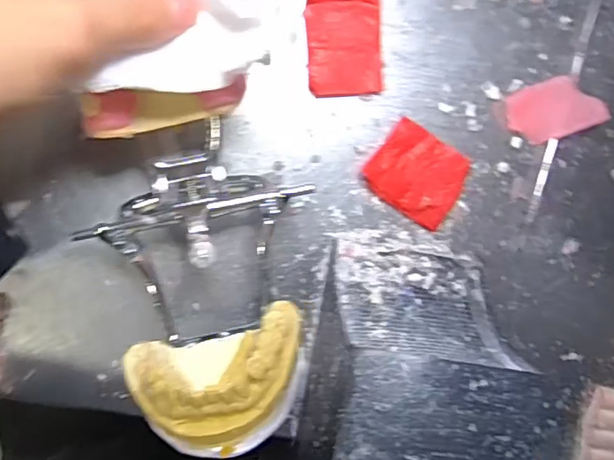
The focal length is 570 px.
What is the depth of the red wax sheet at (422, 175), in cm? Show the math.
Endpoints: (377, 148), (457, 201)
Real size ≈ 5.1 cm
Size in the image = √((457 − 377)² + (201 − 148)²) = 96 px
Depth = focal length × real size ÷ size in the image = 570 × 5.1 ÷ 96 = 30.3 cm
